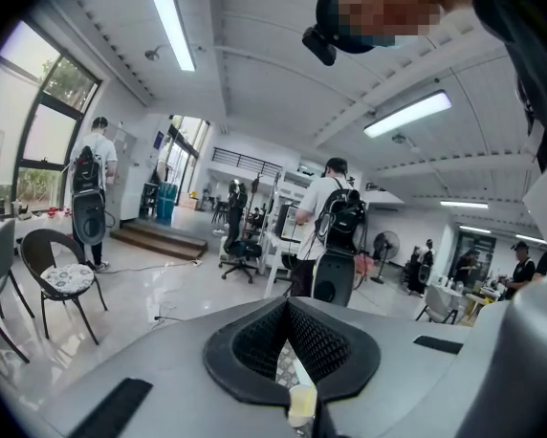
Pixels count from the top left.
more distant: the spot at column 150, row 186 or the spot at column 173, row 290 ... The spot at column 150, row 186
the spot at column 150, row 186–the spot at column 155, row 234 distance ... 171 centimeters
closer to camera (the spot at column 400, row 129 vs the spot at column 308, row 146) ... The spot at column 400, row 129
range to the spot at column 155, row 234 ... 218 centimeters
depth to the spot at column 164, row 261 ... 177 centimeters
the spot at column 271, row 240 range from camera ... 188 centimeters
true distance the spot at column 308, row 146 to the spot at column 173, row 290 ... 333 centimeters
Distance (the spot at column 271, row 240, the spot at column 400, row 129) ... 250 centimeters
